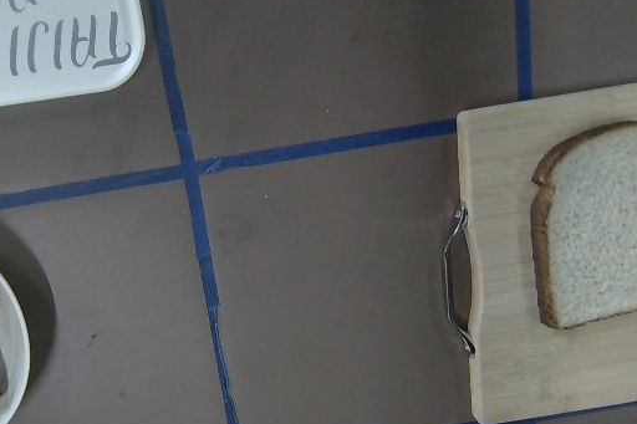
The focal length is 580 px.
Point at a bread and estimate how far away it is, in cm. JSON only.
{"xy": [590, 203], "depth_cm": 39.5}
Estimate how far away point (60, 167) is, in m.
0.401
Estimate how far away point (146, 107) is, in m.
0.392
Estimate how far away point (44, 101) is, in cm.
38.8
